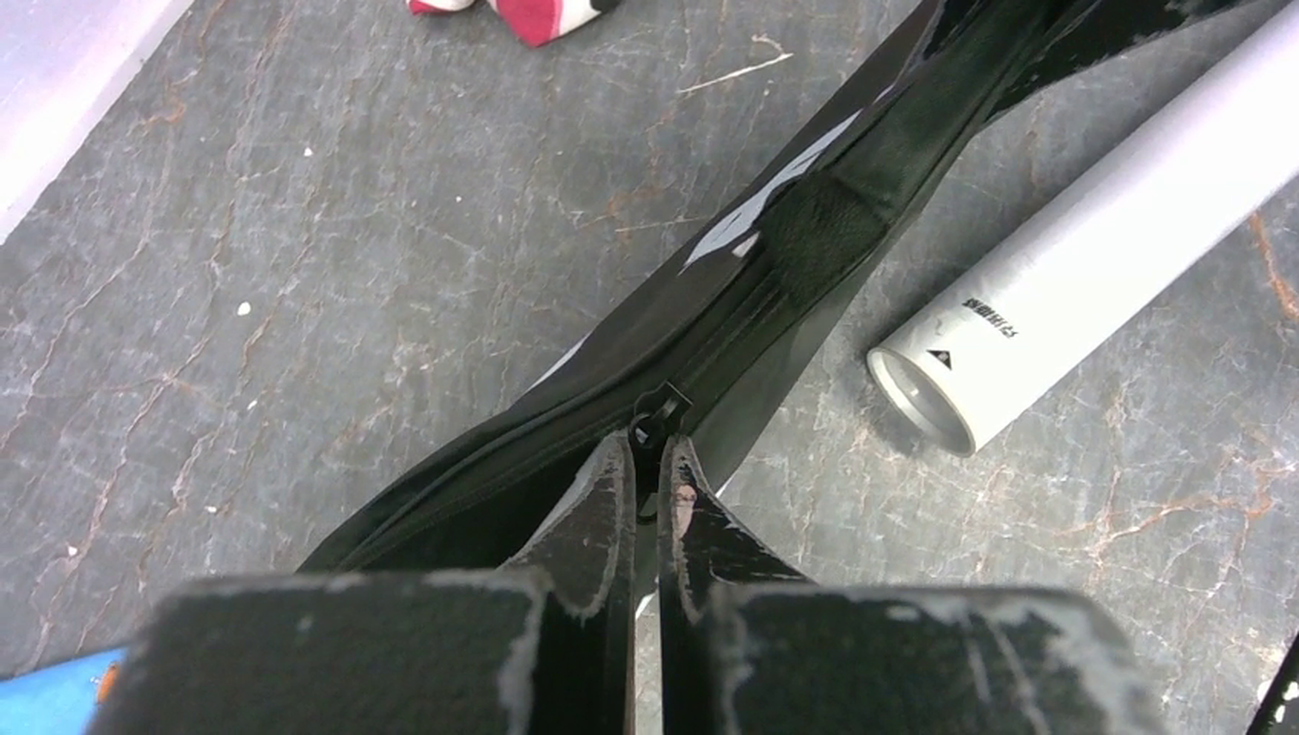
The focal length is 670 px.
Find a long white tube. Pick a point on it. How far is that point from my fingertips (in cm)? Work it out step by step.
Where the fingertips would meet: pixel (651, 452), depth ≈ 14.9 cm
Long white tube: pixel (971, 360), depth ≈ 28.3 cm
Ahead = object depth - fingertip depth = 28.3 - 14.9 = 13.4 cm
Right of the fingertips ≈ 13.6 cm
Down from the fingertips ≈ -2.2 cm
Total distance = √(ahead² + right² + down²) = √(13.4² + 13.6² + (-2.2)²) = 19.2 cm
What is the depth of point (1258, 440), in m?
0.333
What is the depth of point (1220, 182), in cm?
29.5
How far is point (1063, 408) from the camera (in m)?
0.341
